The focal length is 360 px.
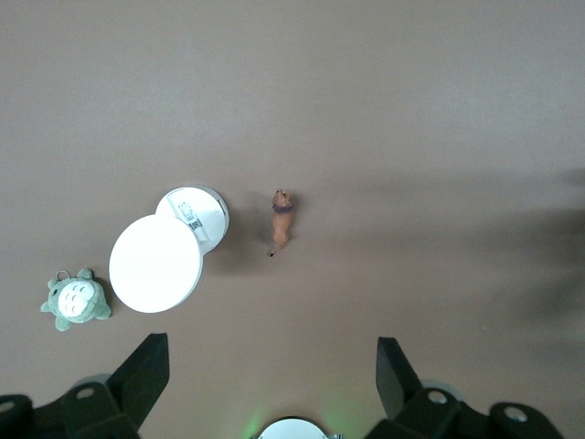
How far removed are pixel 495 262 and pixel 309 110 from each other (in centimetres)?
43.2

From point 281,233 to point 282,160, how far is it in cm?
12.6

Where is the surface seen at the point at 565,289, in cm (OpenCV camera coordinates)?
(50.3, 12.3, 65.3)

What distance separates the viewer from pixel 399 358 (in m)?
0.13

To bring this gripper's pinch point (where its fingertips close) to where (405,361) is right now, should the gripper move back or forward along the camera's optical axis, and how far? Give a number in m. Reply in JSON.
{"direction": "back", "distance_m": 0.036}

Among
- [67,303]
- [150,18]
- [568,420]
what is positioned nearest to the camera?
[150,18]

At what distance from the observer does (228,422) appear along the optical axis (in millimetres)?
721

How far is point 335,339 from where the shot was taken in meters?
0.68

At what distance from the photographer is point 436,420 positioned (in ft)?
0.31

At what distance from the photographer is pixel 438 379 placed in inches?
27.34

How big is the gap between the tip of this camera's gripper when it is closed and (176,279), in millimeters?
278

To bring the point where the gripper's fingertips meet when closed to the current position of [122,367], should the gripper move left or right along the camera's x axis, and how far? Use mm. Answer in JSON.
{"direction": "left", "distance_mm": 49}

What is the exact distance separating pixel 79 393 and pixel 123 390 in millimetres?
14

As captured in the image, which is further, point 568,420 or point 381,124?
point 568,420

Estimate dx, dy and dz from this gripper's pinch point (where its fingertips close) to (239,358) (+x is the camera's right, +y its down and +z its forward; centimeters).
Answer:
(-9.8, 20.2, 52.4)

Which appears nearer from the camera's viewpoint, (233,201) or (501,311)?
(233,201)

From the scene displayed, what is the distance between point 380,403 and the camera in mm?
708

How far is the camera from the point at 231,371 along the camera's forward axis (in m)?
0.69

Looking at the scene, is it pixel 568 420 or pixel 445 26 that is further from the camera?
pixel 568 420

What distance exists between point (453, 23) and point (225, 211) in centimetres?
47.6

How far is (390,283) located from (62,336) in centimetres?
63.5

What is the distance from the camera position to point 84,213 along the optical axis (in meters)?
0.62

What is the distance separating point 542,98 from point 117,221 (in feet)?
2.47

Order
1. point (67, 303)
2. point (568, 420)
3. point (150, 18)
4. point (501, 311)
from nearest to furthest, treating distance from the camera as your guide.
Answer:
1. point (150, 18)
2. point (67, 303)
3. point (501, 311)
4. point (568, 420)

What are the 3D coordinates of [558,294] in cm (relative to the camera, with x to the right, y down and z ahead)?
(49.2, 13.2, 65.6)

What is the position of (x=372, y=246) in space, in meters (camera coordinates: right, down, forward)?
(0.138, 0.041, 0.636)

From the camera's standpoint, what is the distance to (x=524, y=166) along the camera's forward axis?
1.983 ft
